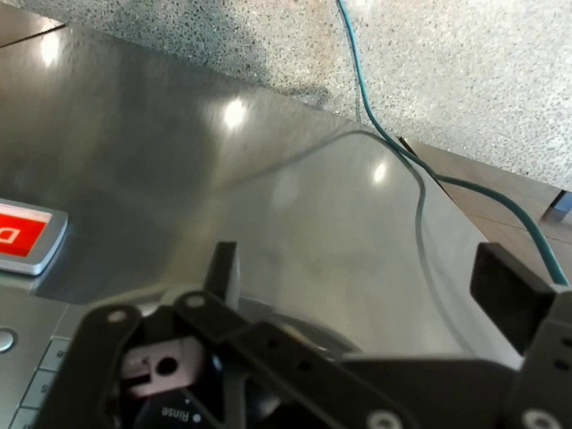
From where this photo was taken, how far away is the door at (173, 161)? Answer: The door at (173, 161) sits about 386 mm away.
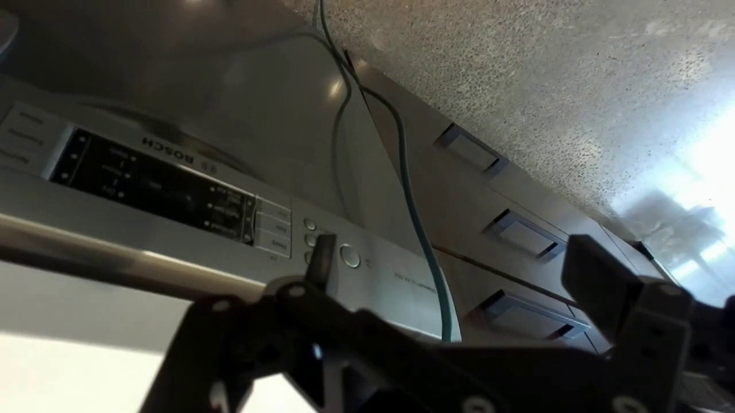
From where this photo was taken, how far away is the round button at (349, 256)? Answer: The round button at (349, 256) sits about 350 mm away.
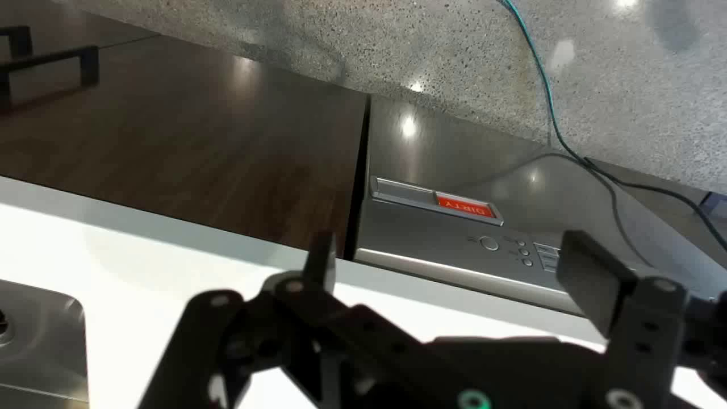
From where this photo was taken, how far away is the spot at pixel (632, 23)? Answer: The spot at pixel (632, 23) sits about 1043 mm away.
